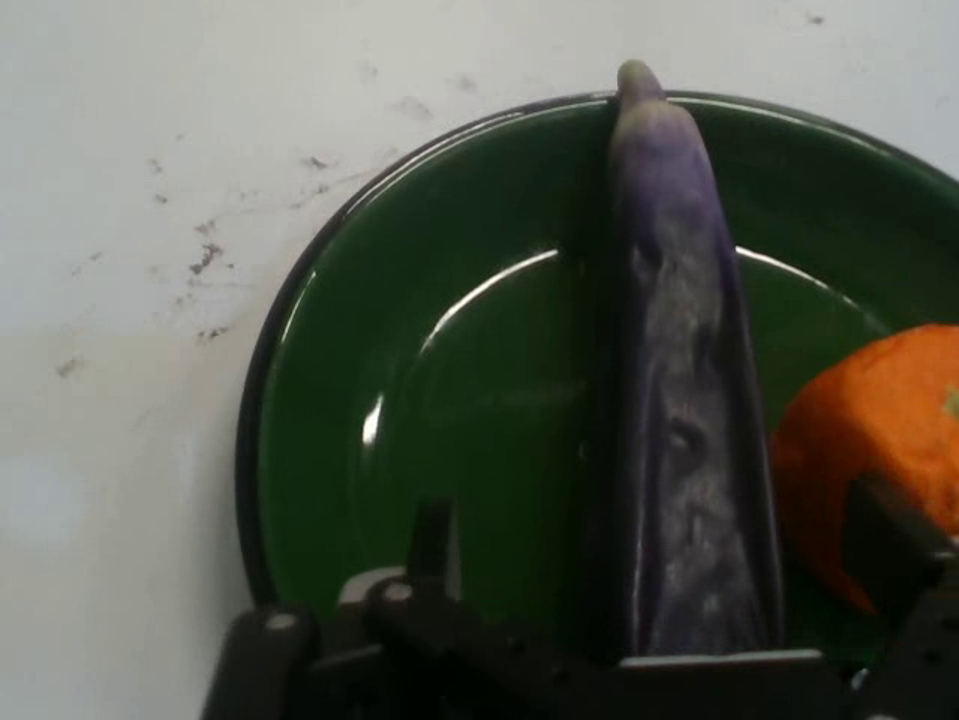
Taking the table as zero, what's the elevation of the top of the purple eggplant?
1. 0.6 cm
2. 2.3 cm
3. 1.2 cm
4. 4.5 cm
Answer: 4
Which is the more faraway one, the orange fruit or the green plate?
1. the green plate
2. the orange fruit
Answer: 1
